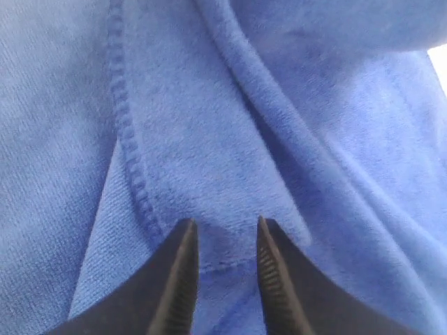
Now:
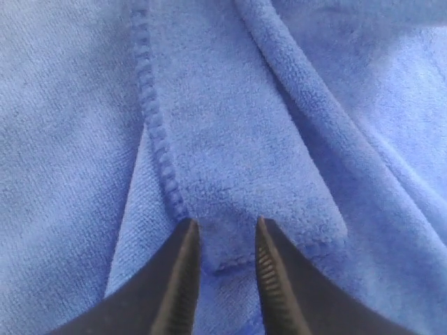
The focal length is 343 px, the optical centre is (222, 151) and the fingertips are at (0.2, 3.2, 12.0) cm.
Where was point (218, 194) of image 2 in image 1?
[187, 203]
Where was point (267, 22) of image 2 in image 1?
[236, 45]
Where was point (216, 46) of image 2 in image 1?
[189, 65]
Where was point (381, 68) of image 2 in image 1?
[346, 89]
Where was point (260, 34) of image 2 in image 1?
[230, 56]
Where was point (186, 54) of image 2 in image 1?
[159, 71]
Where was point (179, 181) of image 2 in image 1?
[149, 190]
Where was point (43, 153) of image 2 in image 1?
[18, 161]
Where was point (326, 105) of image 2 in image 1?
[291, 122]
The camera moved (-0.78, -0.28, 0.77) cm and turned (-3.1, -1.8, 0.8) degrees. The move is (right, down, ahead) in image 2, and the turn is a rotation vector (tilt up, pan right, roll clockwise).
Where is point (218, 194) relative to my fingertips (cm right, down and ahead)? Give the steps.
Match in image 1: (187, 203)
Lens distortion: small
Without the rotation = (187, 203) rotated by (3.1, 1.8, -0.8) degrees = (199, 184)
Parallax in x = 199 − 218 = -19 px
Pixels from centre = 199 − 222 = -23 px
Depth = (focal length × move right − pixels from centre × move ahead) ÷ parallax = (343 × (-0.78) − (-23) × 0.77) ÷ (-19) = (-267.54 − (-17.71)) ÷ (-19) = -249.83 ÷ (-19) = 13.1 cm
Right of the camera = (x − centre x) × depth ÷ focal length = (218 − 222) × 13.1 ÷ 343 = -0.2 cm
Down from the camera = (y − centre y) × depth ÷ focal length = (194 − 151) × 13.1 ÷ 343 = 1.6 cm
From the fingertips = (right, down, depth) − fingertips = (-0.2, 1.6, 13.1) − (0.2, 3.2, 12.0) = (-0.4, -1.6, 1.1) cm
If I closed now, would that point be between the fingertips? no
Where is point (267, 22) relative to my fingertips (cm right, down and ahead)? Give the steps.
Match in image 1: (236, 45)
Lens distortion: small
Without the rotation = (236, 45) rotated by (3.1, 1.8, -0.8) degrees = (246, 24)
Parallax in x = 246 − 267 = -21 px
Pixels from centre = 246 − 222 = 24 px
Depth = (focal length × move right − pixels from centre × move ahead) ÷ parallax = (343 × (-0.78) − 24 × 0.77) ÷ (-21) = (-267.54 − 18.48) ÷ (-21) = -286.02 ÷ (-21) = 13.6 cm
Right of the camera = (x − centre x) × depth ÷ focal length = (267 − 222) × 13.6 ÷ 343 = 1.8 cm
Down from the camera = (y − centre y) × depth ÷ focal length = (22 − 151) × 13.6 ÷ 343 = -5.1 cm
From the fingertips = (right, down, depth) − fingertips = (1.8, -5.1, 13.6) − (0.2, 3.2, 12.0) = (1.6, -8.3, 1.6) cm
If I closed now, would that point be between the fingertips? no
